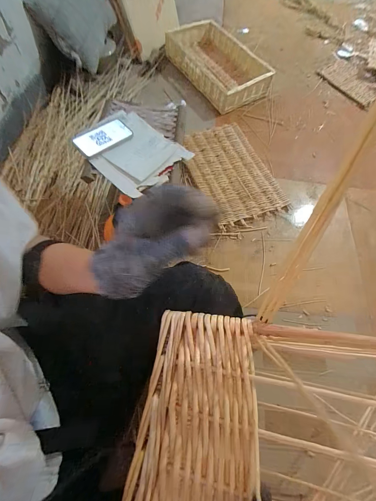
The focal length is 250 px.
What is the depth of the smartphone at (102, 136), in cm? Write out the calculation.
Opposite edges: (78, 150), (127, 127)
Real span parallel to the image plane ~ 15.1 cm
Span in pixels = sqrt((127 - 78)**2 + (150 - 127)**2) = 54 px
Distance from the camera = focal length * real span / span in pixels = 250 * 15.1 / 54 = 69.9 cm
